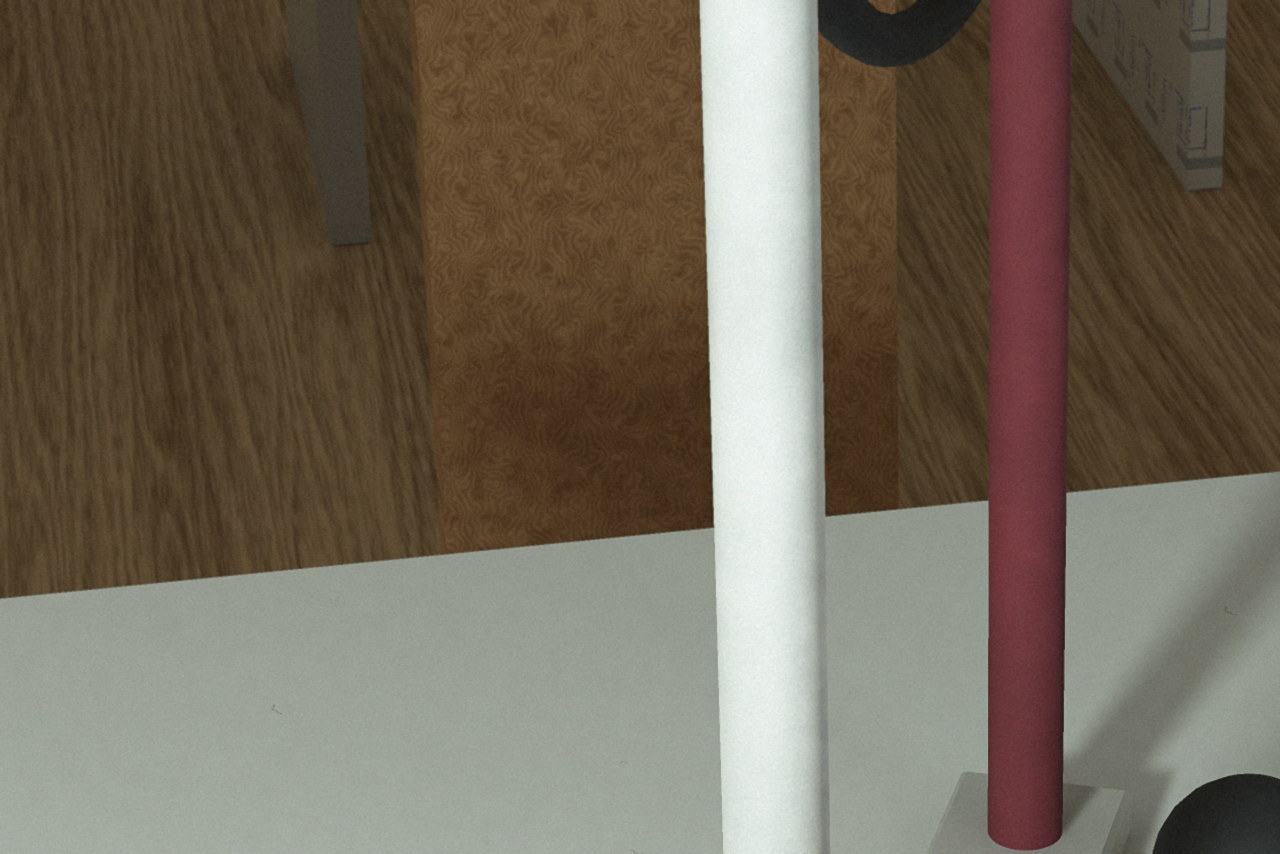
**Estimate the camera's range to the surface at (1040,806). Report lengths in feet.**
4.3

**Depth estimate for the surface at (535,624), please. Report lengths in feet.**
4.8

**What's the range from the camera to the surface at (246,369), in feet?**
12.0

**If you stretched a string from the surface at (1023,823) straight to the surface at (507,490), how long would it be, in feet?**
4.4

